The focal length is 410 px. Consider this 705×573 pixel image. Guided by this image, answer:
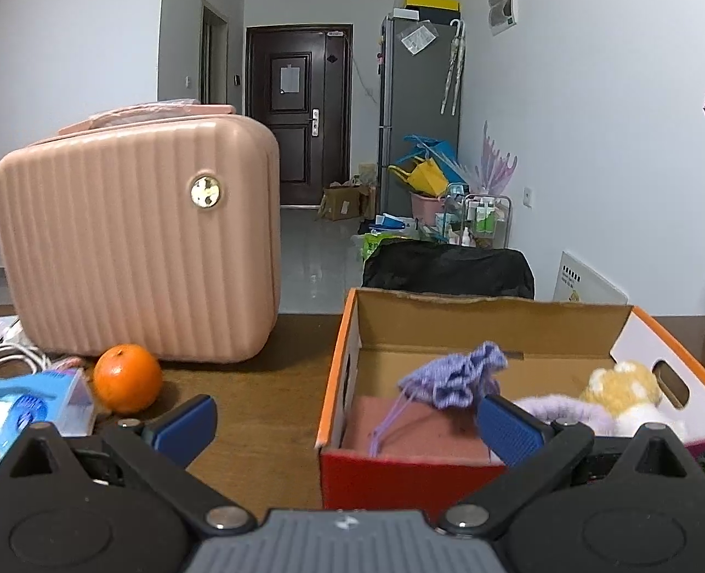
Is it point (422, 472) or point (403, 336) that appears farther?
point (403, 336)

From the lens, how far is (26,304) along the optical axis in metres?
0.336

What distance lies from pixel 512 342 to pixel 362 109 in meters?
4.363

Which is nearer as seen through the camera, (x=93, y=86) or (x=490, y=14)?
(x=490, y=14)

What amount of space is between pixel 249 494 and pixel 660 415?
1.031 feet

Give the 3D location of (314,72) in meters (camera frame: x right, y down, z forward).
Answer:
(-0.409, -2.362, 4.087)

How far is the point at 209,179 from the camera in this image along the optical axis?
1.010 ft

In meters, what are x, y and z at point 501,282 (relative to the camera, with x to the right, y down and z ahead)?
(0.423, -0.013, 1.117)

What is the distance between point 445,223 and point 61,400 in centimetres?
214.7

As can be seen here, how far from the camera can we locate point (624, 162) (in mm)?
998

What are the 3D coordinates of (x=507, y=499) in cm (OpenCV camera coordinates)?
(2.8, 3.8, 6.3)

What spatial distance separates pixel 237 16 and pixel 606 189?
4090 millimetres

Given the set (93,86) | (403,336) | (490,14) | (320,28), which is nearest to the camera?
(403,336)

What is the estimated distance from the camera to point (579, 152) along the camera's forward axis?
1249 millimetres

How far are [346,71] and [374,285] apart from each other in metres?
3.782

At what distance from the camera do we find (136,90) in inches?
82.52

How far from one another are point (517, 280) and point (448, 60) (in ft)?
6.961

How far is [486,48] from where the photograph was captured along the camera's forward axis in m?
2.035

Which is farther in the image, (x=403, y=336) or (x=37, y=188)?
(x=403, y=336)

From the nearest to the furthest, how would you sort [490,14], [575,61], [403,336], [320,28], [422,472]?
[422,472] → [403,336] → [575,61] → [490,14] → [320,28]

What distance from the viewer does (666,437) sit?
0.250 feet

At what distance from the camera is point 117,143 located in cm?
29.0

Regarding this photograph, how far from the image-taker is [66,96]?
6.688ft
